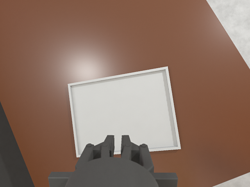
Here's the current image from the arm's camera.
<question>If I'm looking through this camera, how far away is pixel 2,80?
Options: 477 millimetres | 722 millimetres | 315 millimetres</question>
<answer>477 millimetres</answer>
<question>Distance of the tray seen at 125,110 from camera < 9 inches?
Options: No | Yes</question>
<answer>No</answer>
